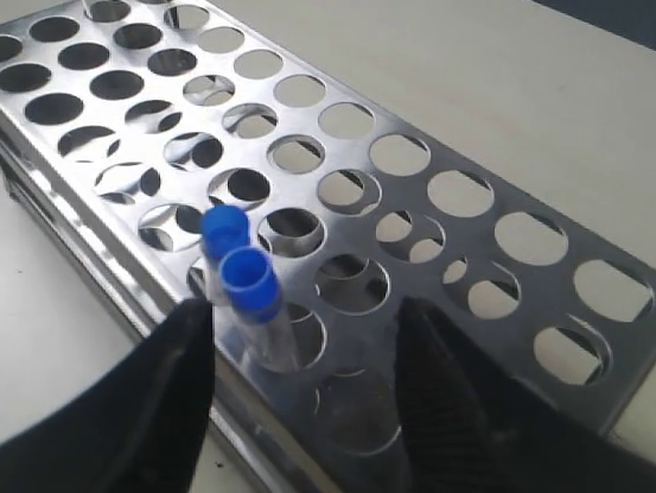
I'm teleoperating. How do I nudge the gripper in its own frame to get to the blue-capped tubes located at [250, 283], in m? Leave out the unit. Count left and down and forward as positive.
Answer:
[0.012, -0.006, 0.011]
